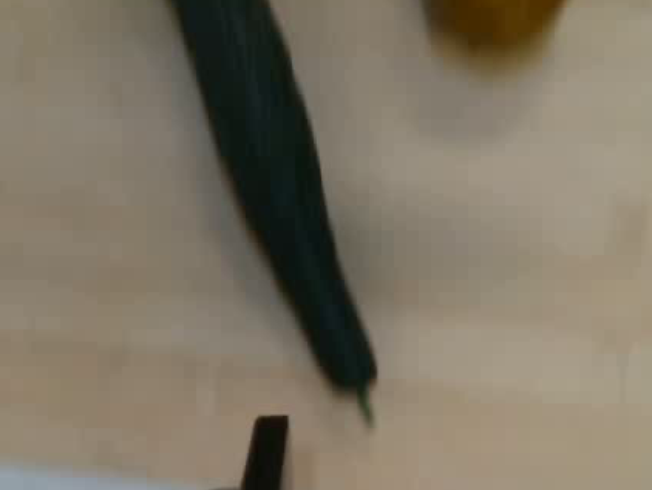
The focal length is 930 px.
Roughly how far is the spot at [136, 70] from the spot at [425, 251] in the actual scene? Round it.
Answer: 14 cm
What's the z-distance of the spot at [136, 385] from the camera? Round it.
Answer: 36 cm
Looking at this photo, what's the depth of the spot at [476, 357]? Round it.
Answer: 35 cm
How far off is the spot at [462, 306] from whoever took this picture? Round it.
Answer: 35 cm
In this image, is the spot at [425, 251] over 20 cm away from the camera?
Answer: yep
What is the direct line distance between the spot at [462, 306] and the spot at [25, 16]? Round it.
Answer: 22 cm
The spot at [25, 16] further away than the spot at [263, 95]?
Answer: yep
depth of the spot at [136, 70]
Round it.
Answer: 39 cm
